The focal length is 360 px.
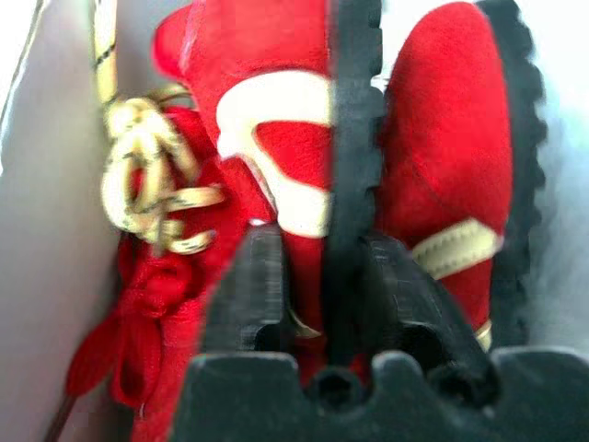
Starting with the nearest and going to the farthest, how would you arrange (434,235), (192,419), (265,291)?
1. (192,419)
2. (265,291)
3. (434,235)

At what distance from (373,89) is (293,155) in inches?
0.86

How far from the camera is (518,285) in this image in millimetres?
112

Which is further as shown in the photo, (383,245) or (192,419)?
(383,245)

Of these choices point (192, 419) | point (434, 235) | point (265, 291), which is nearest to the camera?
point (192, 419)

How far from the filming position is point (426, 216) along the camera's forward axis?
0.309 ft

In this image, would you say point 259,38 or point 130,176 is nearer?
point 259,38

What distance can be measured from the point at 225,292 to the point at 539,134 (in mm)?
95

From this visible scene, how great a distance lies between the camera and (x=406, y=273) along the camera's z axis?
0.243ft

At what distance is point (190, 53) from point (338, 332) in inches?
3.04

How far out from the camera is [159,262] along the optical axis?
0.113 m

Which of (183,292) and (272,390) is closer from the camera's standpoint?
(272,390)

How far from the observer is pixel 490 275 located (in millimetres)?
100

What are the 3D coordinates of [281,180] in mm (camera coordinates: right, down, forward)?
(-2, -9, 81)

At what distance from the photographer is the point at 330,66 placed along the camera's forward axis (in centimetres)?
7.6

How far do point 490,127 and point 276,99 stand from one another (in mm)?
53

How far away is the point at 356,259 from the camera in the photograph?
0.084m

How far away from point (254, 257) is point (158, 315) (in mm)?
56

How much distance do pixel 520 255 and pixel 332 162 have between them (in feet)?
0.235

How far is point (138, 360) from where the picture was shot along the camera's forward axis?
0.118m

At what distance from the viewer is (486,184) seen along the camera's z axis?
3.54 inches

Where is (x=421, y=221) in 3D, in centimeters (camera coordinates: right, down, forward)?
(3.4, 0.0, 9.5)

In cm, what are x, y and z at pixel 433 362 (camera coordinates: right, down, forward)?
(2.5, 2.5, 6.3)
